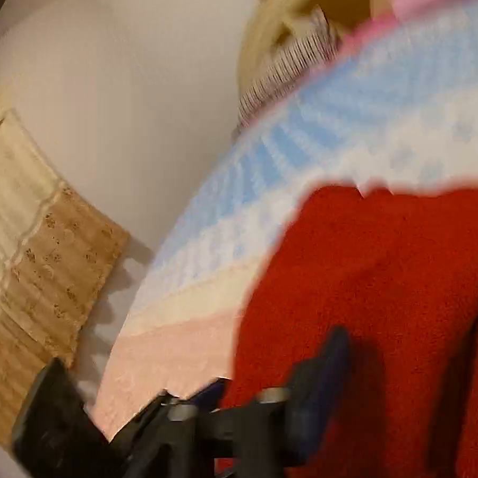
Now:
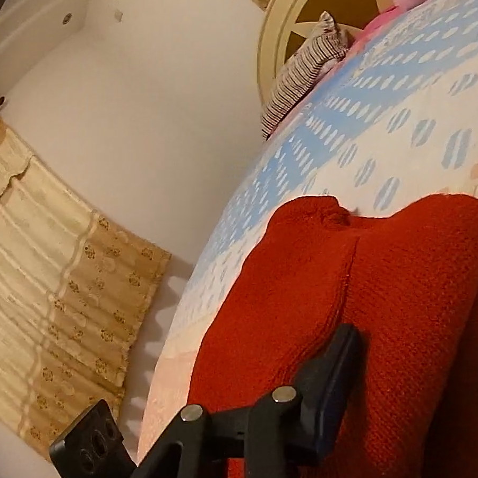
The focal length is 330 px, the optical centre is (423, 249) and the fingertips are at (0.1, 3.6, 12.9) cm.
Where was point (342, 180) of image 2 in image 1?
[376, 164]
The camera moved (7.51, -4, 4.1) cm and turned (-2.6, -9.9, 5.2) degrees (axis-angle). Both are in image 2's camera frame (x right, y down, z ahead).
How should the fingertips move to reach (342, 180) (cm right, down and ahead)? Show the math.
Match in image 1: (376, 164)
Lens distortion: small
With the camera's turn undone = (376, 164) rotated by (2.6, 9.9, -5.2) degrees = (425, 151)
Parallax in x = 425 - 342 = 83 px
Pixels from centre = 425 - 423 = 2 px
Depth = (focal length * move right - pixels from centre * move ahead) / parallax = (330 * 7.51 - 2 * 4.1) / 83 = (2478.3 - 8.2) / 83 = 2470.1 / 83 = 29.8 cm
Right of the camera ~ -7.6 cm
Down from the camera ~ -6.4 cm
From the fingertips = (right, down, depth) - fingertips = (-7.6, -6.4, 29.8) - (0.1, 3.6, 12.9) = (-7.7, -10.0, 16.9) cm
Between the fingers? no
